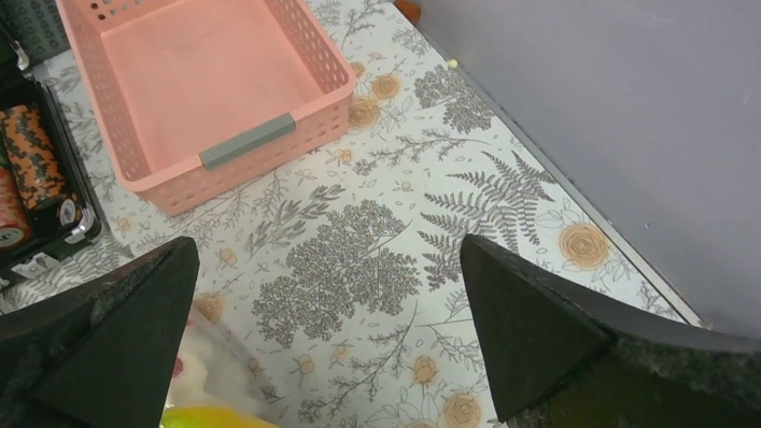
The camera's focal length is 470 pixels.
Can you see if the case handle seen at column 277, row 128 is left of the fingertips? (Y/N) Y
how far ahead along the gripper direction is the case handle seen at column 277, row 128 7.8in
